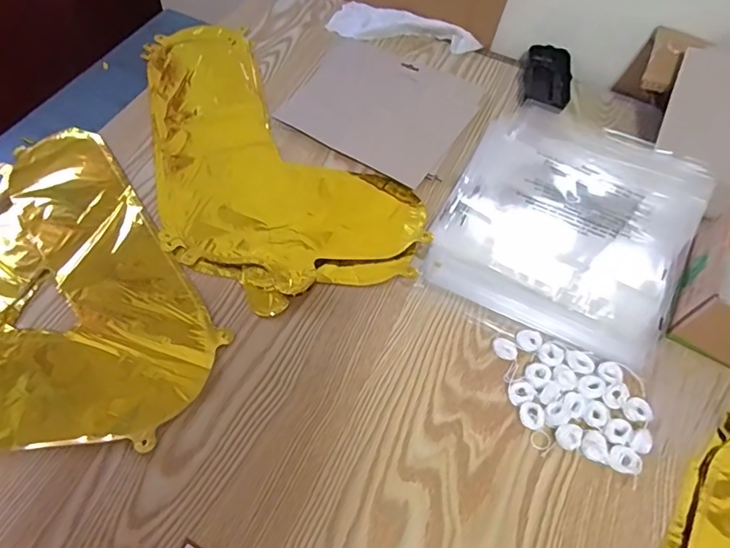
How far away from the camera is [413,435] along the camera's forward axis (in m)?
0.415

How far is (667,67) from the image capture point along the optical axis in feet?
1.927

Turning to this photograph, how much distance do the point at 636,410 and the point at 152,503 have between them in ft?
1.281

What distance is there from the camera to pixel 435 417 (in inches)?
16.72

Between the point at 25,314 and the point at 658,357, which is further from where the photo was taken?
the point at 658,357

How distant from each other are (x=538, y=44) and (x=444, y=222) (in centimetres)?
34.6

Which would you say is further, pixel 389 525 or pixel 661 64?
pixel 661 64

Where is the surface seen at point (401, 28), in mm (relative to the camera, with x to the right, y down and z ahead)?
(47, -338, 684)

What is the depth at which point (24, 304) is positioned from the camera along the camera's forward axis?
0.428 meters

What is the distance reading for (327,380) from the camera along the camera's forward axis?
1.408 feet

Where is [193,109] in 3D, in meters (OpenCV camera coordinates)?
(-0.212, -0.203, 0.587)

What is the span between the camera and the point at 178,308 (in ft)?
1.465

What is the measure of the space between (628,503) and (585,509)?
3.5 centimetres

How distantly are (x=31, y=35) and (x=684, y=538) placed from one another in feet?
3.691

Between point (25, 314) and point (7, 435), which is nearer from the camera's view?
point (7, 435)

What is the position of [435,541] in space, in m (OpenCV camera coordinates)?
(0.049, 0.193, 0.378)

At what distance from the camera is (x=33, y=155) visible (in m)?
0.532

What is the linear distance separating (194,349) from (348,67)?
0.411m

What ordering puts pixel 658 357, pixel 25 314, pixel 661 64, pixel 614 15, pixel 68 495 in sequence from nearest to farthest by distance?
1. pixel 68 495
2. pixel 25 314
3. pixel 658 357
4. pixel 661 64
5. pixel 614 15

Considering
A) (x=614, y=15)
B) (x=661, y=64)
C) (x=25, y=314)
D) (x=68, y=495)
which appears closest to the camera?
(x=68, y=495)

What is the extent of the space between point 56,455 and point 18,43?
79.2 centimetres

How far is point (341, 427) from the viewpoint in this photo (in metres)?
0.411

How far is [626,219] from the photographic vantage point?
0.540 m
